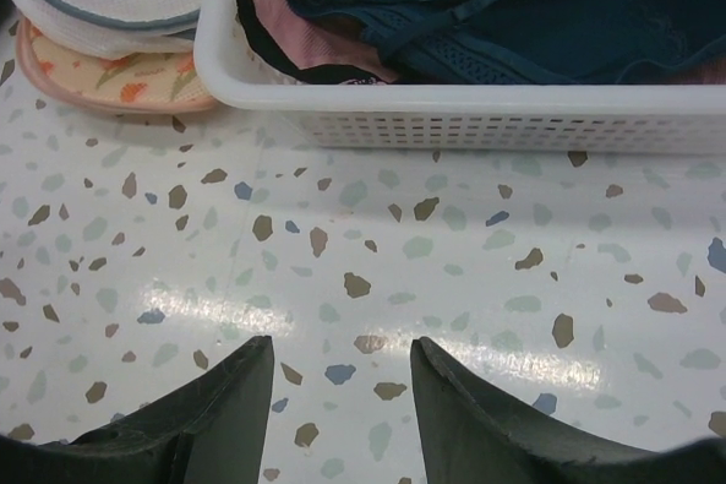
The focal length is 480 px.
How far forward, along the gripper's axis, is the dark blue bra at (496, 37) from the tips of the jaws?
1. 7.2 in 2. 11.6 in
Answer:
1. 7.2 in
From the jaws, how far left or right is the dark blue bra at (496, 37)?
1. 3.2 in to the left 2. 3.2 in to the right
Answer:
2. 3.2 in to the right
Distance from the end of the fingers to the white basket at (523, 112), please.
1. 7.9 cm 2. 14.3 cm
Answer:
2. 14.3 cm
